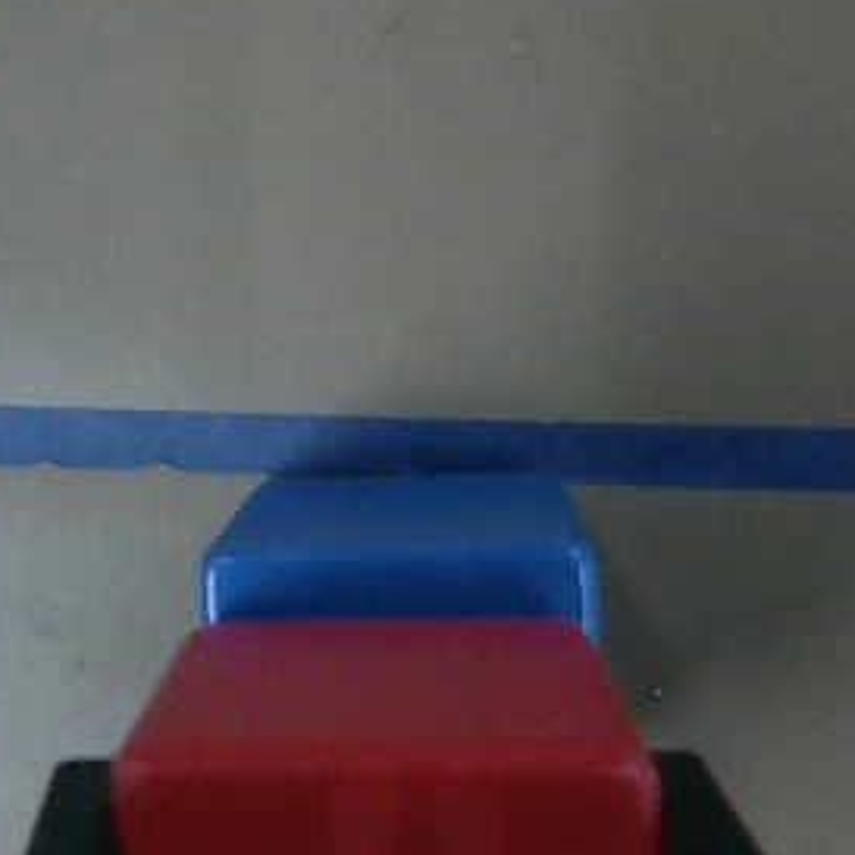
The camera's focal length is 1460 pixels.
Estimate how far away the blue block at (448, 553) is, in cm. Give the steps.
Actual size ≈ 4.9 cm
Endpoints: (215, 542), (597, 560)
Apparent size = √((597 - 215)² + (560 - 542)²) = 382 px
Depth = focal length · actual size / apparent size = 1460 · 4.9 / 382 = 18.7 cm
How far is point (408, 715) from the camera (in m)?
0.150
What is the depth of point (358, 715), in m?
0.151
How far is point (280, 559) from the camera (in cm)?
18.4
